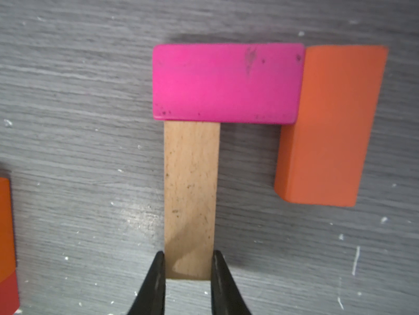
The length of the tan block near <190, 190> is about 69mm.
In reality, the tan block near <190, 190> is 23mm wide.
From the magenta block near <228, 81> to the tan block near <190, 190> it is 45mm.
